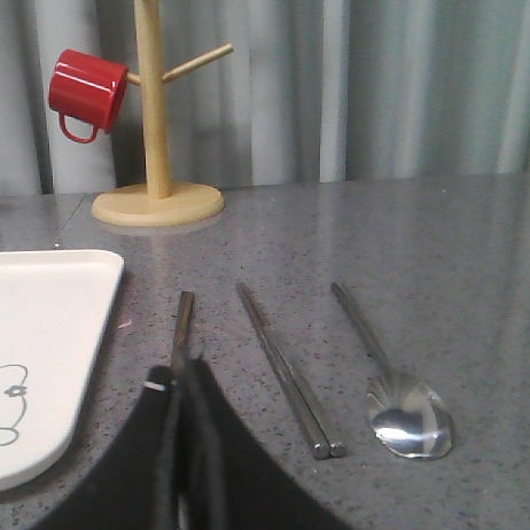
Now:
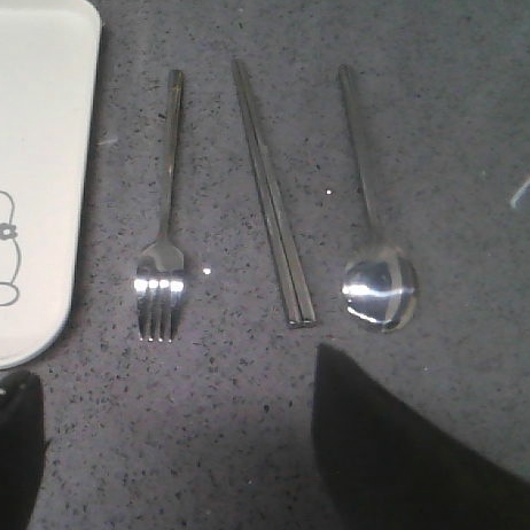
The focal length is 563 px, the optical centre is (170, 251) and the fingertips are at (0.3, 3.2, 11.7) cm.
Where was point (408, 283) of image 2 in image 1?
[441, 416]
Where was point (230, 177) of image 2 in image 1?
[239, 350]
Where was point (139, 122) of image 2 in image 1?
[153, 320]
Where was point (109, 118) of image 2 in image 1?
[126, 319]
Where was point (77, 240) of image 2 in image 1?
[84, 394]
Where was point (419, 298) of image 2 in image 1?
[456, 430]
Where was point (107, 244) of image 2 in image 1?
[116, 399]
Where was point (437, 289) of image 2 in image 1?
[474, 423]
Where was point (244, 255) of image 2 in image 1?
[259, 402]
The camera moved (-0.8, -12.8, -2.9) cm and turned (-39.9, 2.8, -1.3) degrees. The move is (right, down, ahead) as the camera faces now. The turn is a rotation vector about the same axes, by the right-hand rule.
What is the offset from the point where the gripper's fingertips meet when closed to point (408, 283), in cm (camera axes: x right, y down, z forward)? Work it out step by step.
Match in image 1: (441, 416)
Lens distortion: small
Corrected for the turn = (441, 416) rotated by (39.9, -2.8, 1.3) degrees = (419, 13)
Parallax in y = 13 − 283 = -270 px
Pixels from centre = 13 − 251 = -238 px
Depth = (focal length × move down − pixels from centre × move ahead) ÷ parallax = (563 × (-12.8) − (-238) × (-2.9)) ÷ (-270) = (-7206.4 − 690.2) ÷ (-270) = -7896.6 ÷ (-270) = 29.2 cm
Right of the camera = (x − centre x) × depth ÷ focal length = (408 − 170) × 29.2 ÷ 563 = 12.3 cm
Down from the camera = (y − centre y) × depth ÷ focal length = (283 − 251) × 29.2 ÷ 563 = 1.7 cm
Offset = (right, down, depth) − fingertips = (12.3, 1.7, 29.2) − (0.3, 3.2, 11.7) = (12.0, -1.5, 17.5) cm
If I closed now, would that point be between the fingertips? no
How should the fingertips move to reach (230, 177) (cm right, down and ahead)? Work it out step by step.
Match in image 1: (239, 350)
Lens distortion: small
Corrected for the turn = (239, 350) rotated by (39.9, -2.8, 1.3) degrees = (220, -71)
Parallax in y = -71 − 177 = -248 px
Pixels from centre = -71 − 251 = -322 px
Depth = (focal length × move down − pixels from centre × move ahead) ÷ parallax = (563 × (-12.8) − (-322) × (-2.9)) ÷ (-248) = (-7206.4 − 933.8) ÷ (-248) = -8140.2 ÷ (-248) = 32.8 cm
Right of the camera = (x − centre x) × depth ÷ focal length = (230 − 170) × 32.8 ÷ 563 = 3.5 cm
Down from the camera = (y − centre y) × depth ÷ focal length = (177 − 251) × 32.8 ÷ 563 = -4.3 cm
Offset = (right, down, depth) − fingertips = (3.5, -4.3, 32.8) − (0.3, 3.2, 11.7) = (3.2, -7.5, 21.1) cm
If I closed now, would that point be between the fingertips? no
